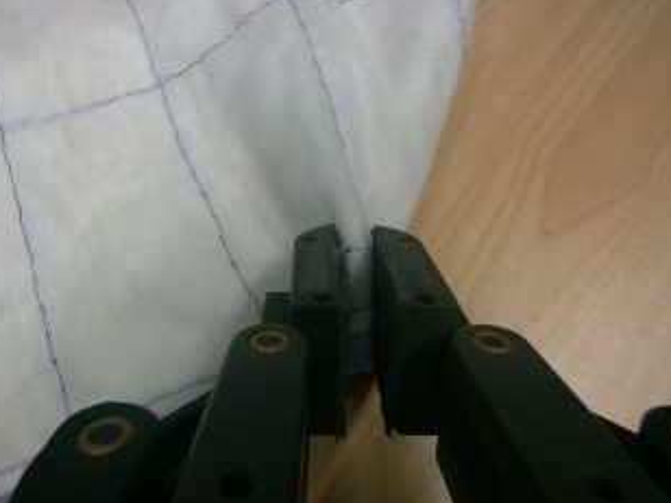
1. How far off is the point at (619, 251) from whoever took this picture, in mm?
Approximately 120 millimetres.
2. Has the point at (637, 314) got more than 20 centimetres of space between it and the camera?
no
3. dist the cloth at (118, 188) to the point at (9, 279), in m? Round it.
Around 0.03 metres, point to point.
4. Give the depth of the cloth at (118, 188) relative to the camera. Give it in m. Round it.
0.11 metres or so.
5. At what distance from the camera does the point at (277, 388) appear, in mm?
The depth is 61 millimetres.
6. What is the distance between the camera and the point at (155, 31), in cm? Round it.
About 13 centimetres.
